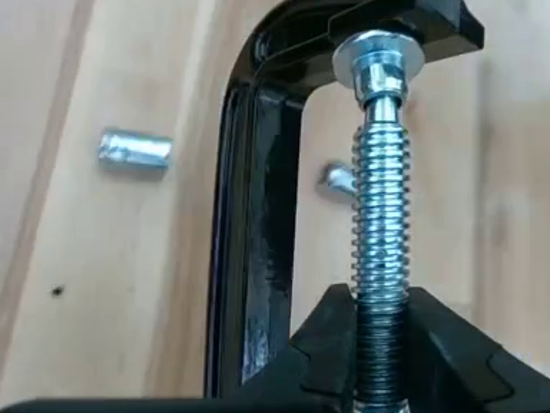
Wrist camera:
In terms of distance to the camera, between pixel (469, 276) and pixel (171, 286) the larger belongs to pixel (469, 276).
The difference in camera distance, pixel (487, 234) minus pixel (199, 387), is 2.7in.
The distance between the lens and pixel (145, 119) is 8.6in.
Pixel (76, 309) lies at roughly 7.6in from the camera.
